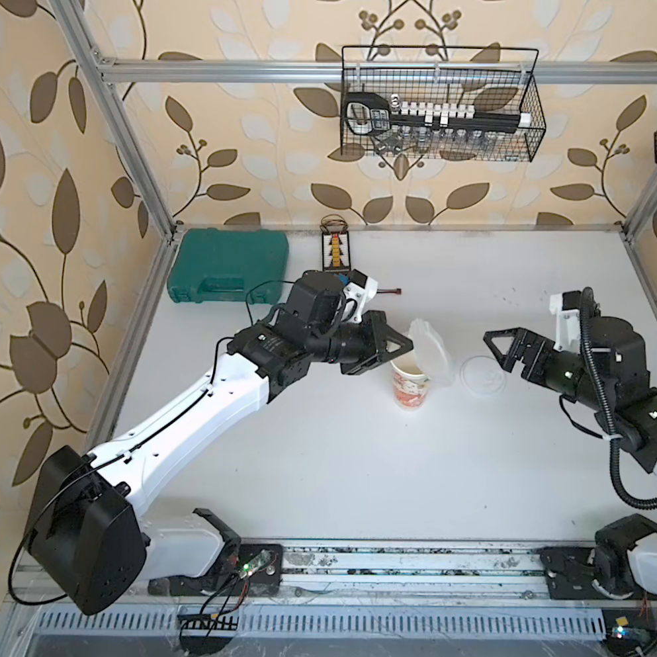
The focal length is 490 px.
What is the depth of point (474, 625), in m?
0.713
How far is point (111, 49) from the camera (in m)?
0.930
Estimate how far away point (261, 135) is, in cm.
107.5
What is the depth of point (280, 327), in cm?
61.7
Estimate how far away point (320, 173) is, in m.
1.142
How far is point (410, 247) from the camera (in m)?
1.220
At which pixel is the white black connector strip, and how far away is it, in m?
(417, 111), 0.831 m
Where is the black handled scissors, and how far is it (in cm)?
(373, 101), 81.7 cm
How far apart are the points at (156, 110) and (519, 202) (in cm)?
86.0
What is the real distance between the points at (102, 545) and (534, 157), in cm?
85.0
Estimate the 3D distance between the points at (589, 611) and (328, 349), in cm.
56.3
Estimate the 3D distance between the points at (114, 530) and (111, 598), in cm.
9.5
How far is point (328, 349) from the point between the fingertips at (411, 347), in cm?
15.8
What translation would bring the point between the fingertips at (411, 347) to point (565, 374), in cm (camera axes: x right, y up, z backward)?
20.1, -2.4, 9.1
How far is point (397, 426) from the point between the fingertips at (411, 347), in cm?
24.0
